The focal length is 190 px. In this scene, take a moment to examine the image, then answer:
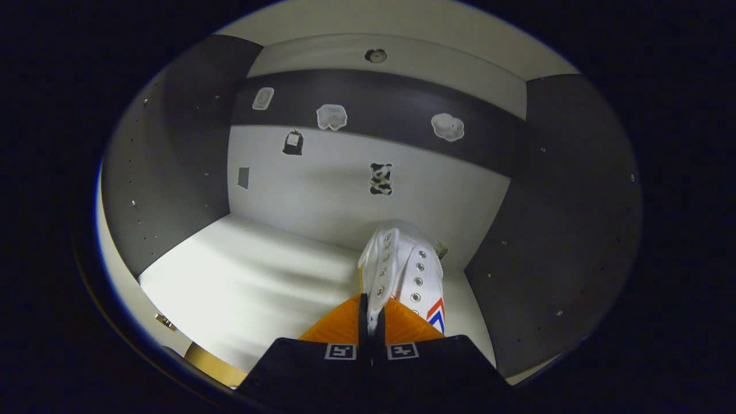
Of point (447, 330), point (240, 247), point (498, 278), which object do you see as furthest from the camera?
point (240, 247)

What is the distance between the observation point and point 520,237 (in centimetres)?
17.6

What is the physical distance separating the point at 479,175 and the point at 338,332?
259mm

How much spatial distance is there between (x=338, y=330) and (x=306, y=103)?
283 millimetres

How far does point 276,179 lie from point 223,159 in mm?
136

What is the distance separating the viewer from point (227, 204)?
0.293m

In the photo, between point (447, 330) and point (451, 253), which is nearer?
point (447, 330)

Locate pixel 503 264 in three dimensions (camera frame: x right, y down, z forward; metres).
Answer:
(0.185, 0.082, 0.191)

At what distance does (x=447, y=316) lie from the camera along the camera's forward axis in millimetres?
189

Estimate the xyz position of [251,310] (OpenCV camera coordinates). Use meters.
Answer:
(-0.129, 0.123, 0.142)

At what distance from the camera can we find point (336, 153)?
9.04 inches

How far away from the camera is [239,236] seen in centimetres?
25.7

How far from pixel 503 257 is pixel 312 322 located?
0.847ft

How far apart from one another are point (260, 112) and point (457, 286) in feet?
1.463

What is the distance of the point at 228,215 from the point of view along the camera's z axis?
0.299m

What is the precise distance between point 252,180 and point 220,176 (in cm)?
8.3

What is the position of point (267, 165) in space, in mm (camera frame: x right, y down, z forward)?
(-158, -82, 245)

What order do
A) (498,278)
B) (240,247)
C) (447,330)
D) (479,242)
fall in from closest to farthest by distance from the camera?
(447,330) < (498,278) < (240,247) < (479,242)

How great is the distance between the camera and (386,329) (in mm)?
83

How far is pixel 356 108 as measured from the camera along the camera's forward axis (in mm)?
202

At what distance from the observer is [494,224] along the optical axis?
0.243 meters

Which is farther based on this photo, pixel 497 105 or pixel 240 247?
pixel 240 247

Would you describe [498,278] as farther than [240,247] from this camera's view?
No
